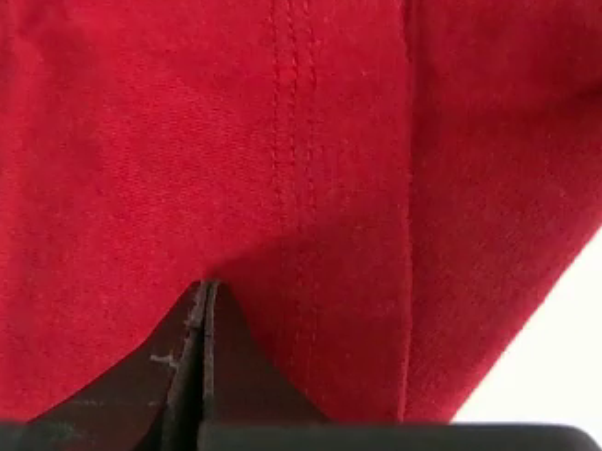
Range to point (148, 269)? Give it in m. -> 0.144 m
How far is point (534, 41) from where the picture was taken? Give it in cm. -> 12.5 cm
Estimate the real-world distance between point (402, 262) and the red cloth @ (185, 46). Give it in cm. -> 5.7 cm
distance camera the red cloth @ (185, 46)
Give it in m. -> 0.134 m
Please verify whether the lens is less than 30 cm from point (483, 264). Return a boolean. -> True
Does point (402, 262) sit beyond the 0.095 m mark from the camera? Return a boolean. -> True
